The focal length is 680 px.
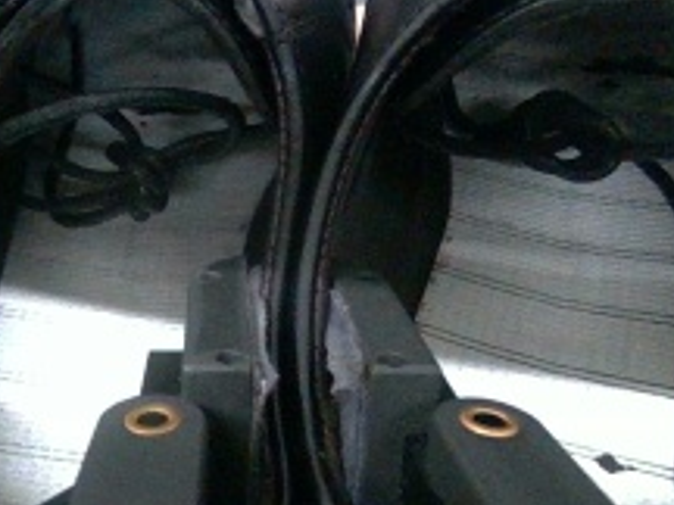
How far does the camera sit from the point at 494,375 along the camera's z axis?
0.717ft

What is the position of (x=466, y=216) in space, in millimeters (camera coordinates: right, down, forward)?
(43, -12, 245)

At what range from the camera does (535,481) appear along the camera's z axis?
66 mm

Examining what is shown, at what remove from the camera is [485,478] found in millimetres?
66

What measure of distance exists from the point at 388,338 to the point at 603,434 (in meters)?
0.143

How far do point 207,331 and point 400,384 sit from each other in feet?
0.081

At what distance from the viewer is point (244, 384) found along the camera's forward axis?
7.8cm

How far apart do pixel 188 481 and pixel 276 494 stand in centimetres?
2.4

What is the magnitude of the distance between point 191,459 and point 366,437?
2.5cm

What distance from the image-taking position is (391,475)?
0.271 feet

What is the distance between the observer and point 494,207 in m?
0.247

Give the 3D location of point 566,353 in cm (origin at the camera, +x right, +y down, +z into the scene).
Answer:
(6.9, 3.1, 22.2)

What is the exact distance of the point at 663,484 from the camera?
0.197 metres

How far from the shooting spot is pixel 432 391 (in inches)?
3.22

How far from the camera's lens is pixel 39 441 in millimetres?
186

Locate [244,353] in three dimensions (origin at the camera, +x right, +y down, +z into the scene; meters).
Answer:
(-0.011, 0.012, 0.081)
